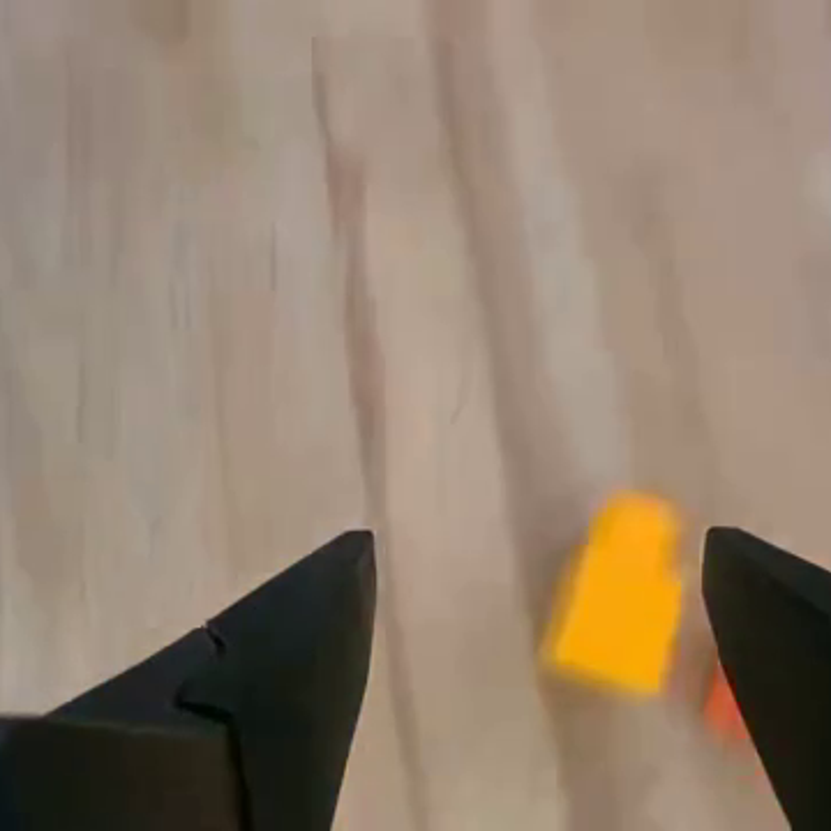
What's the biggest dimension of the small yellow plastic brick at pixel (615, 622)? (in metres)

0.061 metres

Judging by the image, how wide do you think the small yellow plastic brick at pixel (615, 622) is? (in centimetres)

3.5 centimetres

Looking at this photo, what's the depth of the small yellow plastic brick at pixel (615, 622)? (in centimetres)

22.2 centimetres

